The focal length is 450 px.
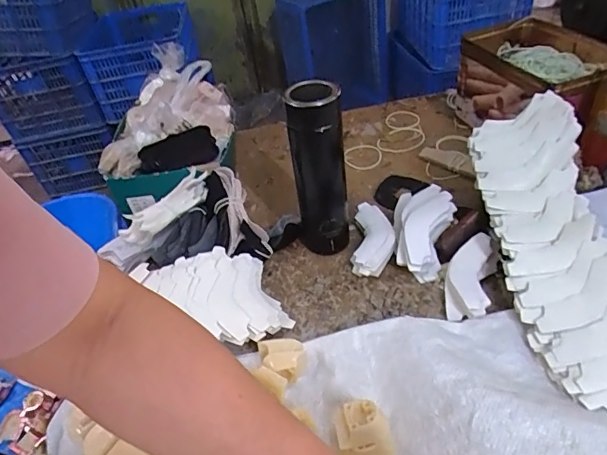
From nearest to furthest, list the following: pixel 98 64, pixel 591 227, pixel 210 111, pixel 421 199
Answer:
pixel 591 227
pixel 421 199
pixel 210 111
pixel 98 64

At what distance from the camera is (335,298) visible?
56.1cm

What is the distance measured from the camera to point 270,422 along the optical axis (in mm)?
247

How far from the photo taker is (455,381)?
0.427m

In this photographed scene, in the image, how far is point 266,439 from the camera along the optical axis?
9.42 inches

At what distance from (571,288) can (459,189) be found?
25.5 cm

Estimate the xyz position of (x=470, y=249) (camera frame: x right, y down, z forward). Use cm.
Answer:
(21.1, 2.8, 56.7)

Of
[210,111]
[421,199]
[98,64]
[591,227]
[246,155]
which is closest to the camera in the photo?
[591,227]

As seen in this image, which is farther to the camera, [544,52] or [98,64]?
[98,64]

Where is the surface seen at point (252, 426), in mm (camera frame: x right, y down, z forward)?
(-28, 108, 243)

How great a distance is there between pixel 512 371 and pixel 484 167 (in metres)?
0.266

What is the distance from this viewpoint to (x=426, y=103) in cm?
88.1

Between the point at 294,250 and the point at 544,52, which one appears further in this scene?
the point at 544,52

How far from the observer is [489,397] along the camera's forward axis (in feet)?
1.353

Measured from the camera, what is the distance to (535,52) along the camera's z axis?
769 millimetres

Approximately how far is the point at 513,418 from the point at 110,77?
1.800m

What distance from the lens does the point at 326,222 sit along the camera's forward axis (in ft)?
1.918

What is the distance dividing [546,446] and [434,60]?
6.056 feet

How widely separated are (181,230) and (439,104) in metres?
0.571

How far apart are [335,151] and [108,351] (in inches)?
14.18

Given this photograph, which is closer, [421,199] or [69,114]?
[421,199]

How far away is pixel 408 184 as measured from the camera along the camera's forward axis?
716 mm

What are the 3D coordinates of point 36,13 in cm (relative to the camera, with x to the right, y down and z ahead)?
(-95.0, -76.0, 159.6)
